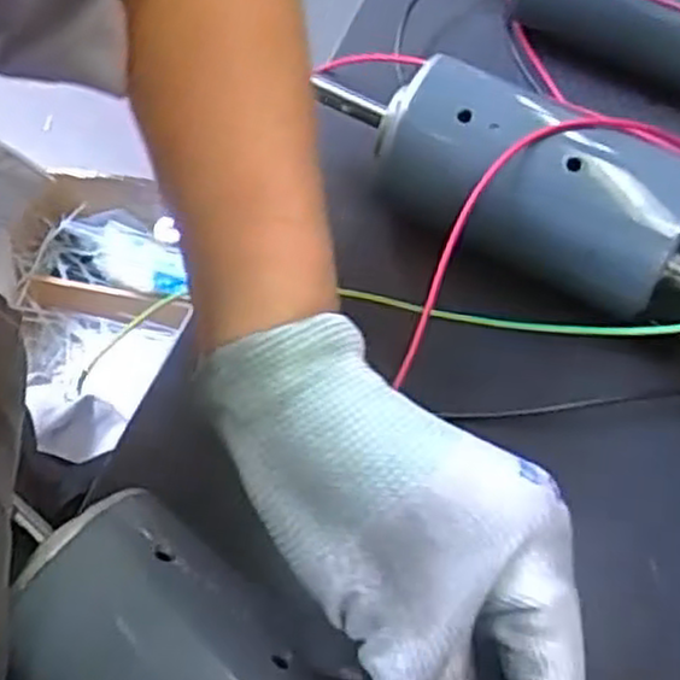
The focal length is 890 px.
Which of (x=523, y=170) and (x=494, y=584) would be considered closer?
(x=494, y=584)

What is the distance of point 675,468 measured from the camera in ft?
1.236

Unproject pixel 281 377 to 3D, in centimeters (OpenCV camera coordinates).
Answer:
(-1.5, 1.0, 23.8)

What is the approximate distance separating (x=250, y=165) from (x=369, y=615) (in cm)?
13.0

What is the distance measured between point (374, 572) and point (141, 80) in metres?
0.162

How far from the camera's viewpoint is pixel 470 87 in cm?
38.3

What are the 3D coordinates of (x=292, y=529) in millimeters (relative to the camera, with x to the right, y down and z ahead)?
(-12, 49, 233)

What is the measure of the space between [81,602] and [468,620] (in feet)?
0.400

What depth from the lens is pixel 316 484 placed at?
0.751 feet

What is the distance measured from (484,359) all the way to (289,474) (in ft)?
0.570

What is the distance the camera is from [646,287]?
1.209 ft

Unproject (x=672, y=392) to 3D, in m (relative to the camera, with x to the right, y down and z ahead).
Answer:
(0.144, 0.023, 0.389)

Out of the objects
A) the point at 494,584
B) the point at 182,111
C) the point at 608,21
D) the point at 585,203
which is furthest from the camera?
the point at 608,21

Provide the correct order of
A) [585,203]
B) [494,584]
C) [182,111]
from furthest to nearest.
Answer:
1. [585,203]
2. [182,111]
3. [494,584]

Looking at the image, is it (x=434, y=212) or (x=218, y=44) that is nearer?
(x=218, y=44)

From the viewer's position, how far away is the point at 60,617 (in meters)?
0.277

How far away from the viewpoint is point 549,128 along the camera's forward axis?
0.360 metres

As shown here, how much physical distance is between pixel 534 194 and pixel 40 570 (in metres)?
0.238

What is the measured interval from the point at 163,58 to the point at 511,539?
171mm

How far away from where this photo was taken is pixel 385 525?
22.6 centimetres

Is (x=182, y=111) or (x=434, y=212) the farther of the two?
(x=434, y=212)

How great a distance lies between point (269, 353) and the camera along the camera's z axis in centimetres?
23.7

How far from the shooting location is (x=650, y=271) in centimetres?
36.7
